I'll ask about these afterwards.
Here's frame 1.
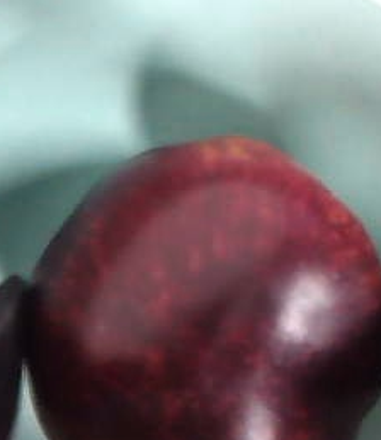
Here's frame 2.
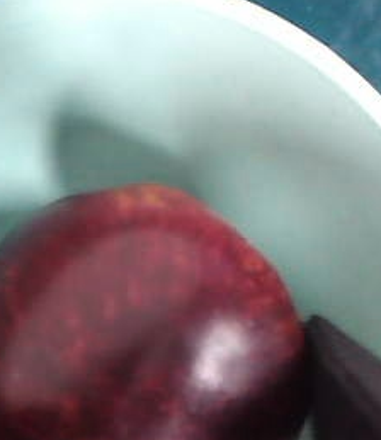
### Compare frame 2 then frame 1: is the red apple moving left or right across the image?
right

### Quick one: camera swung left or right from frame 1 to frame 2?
right

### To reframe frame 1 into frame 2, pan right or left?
right

